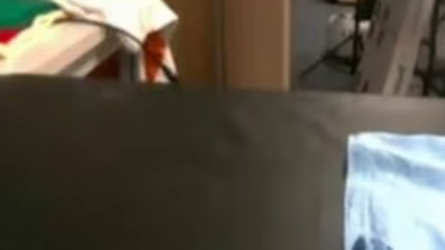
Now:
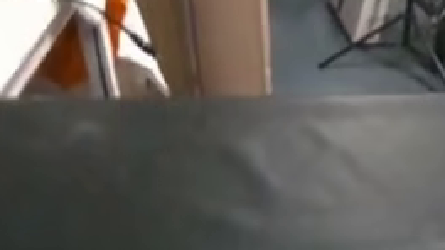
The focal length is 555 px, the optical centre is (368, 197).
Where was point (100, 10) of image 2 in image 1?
[139, 42]
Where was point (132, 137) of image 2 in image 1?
[147, 102]
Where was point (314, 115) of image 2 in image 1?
[296, 100]
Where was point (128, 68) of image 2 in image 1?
hidden
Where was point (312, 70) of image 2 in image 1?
hidden
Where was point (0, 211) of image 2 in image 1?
[36, 132]
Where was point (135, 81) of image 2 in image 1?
hidden
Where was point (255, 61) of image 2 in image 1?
hidden
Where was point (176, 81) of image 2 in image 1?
hidden
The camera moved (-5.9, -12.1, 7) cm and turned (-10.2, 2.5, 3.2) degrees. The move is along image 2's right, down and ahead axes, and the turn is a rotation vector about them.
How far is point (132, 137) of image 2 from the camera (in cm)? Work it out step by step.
Match in image 1: (147, 102)
Lens distortion: small
Without the rotation = (147, 102) rotated by (10.2, -2.5, -3.2) degrees = (99, 7)
Shift in y = 7 - 137 = -130 px
Pixels from centre = 7 - 197 = -190 px
Depth = (focal length * move down - pixels from centre * move ahead) / shift = (555 * (-12.1) - (-190) * 7) / (-130) = (-6715.5 - (-1330)) / (-130) = -5385.5 / (-130) = 41.4 cm
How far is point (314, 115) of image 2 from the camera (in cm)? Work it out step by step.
Match in image 1: (296, 100)
Lens distortion: small
Without the rotation = (296, 100) rotated by (10.2, -2.5, -3.2) degrees = (259, -2)
Shift in y = -2 - 115 = -117 px
Pixels from centre = -2 - 197 = -199 px
Depth = (focal length * move down - pixels from centre * move ahead) / shift = (555 * (-12.1) - (-199) * 7) / (-117) = (-6715.5 - (-1393)) / (-117) = -5322.5 / (-117) = 45.5 cm
